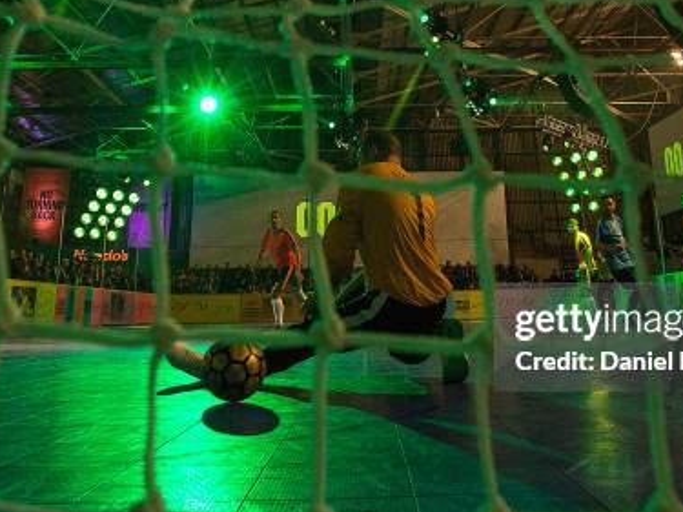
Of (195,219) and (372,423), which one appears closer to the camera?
(372,423)

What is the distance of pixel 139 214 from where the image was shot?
61.3 ft

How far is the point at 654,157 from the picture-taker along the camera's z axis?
1568 cm

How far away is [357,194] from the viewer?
2.71m

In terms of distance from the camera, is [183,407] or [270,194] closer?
[183,407]

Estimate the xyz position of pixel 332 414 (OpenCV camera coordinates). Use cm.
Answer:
(-3, 68, 255)

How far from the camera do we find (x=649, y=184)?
120cm

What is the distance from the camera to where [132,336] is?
3.76ft

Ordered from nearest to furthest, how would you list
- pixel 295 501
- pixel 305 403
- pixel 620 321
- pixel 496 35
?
pixel 295 501
pixel 305 403
pixel 620 321
pixel 496 35

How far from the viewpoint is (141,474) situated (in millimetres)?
1782

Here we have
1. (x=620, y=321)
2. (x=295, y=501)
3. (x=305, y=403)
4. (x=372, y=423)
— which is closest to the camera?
(x=295, y=501)

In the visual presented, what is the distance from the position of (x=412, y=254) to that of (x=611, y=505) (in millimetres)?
1511

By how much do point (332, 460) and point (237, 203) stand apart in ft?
56.4

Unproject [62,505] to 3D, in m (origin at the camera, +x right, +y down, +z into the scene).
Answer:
(-0.67, 0.61, 1.52)

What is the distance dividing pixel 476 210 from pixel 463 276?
16.0 m

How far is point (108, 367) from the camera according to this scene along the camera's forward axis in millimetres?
4730

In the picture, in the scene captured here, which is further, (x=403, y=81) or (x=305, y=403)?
(x=403, y=81)

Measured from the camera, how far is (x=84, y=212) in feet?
58.8

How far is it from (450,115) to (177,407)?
59.9ft

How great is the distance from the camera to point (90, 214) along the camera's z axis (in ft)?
58.6

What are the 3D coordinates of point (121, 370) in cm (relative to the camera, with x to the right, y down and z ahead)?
(-160, 83, 444)

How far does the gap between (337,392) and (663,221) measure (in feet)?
64.4

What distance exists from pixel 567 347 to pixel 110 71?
14.6 metres
